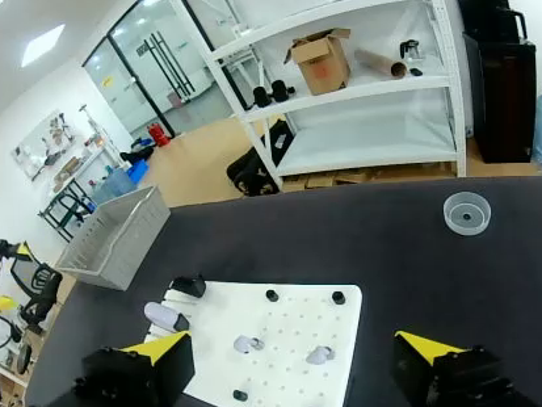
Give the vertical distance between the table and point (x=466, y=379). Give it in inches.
It's 6.9 in up.
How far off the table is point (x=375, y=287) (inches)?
Its height is 0.0 in.
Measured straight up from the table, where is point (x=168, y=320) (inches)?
Its height is 1.8 in.
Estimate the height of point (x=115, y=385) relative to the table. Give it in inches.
It's 8.3 in up.
